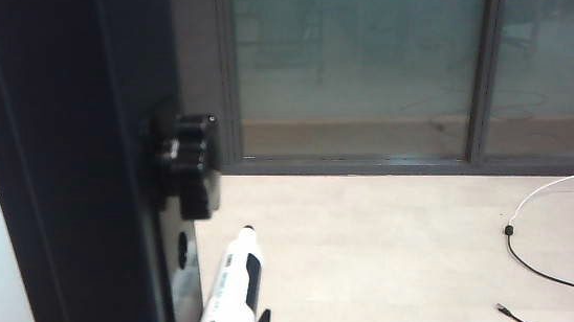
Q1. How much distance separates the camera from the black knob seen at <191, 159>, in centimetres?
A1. roughly 9.2 cm

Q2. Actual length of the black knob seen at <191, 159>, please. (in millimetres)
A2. roughly 21 mm

